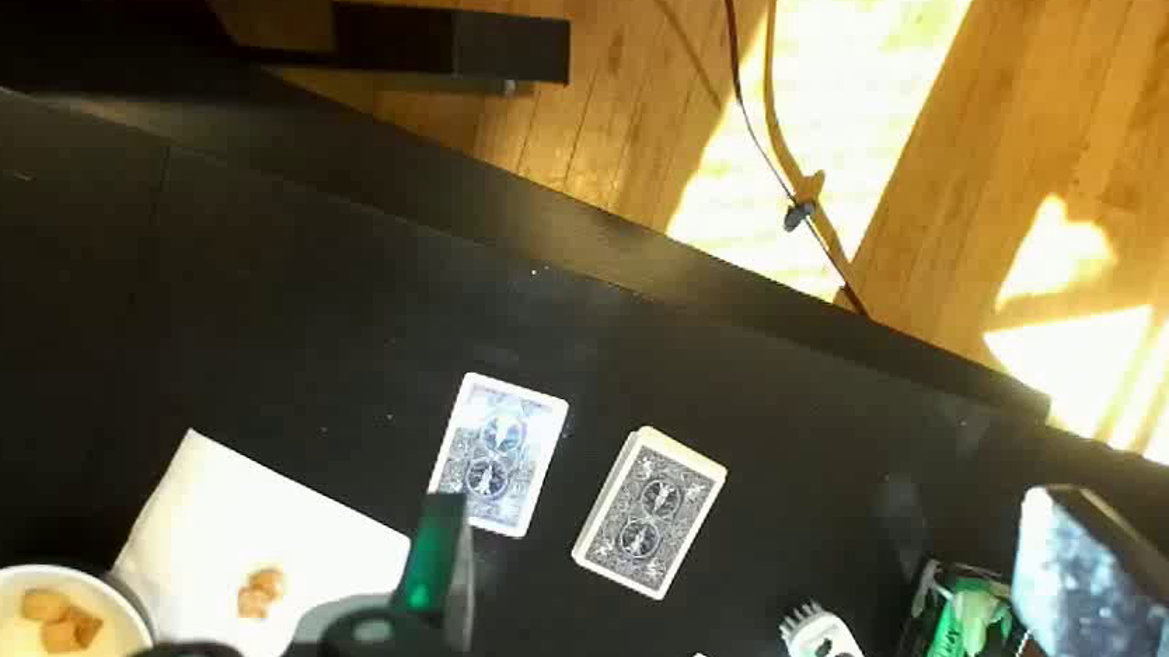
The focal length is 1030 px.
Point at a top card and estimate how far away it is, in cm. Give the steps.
Pixel: (505, 423)
Endpoints: (443, 437), (545, 472)
Apparent size = √((545 − 443)² + (472 − 437)²) = 108 px
Physical size ≈ 6.6 cm
Depth = focal length × physical size / apparent size = 1030 × 6.6 / 108 = 62.9 cm
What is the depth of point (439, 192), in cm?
90.4
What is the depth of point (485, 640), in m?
0.64
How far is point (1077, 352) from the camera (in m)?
1.63
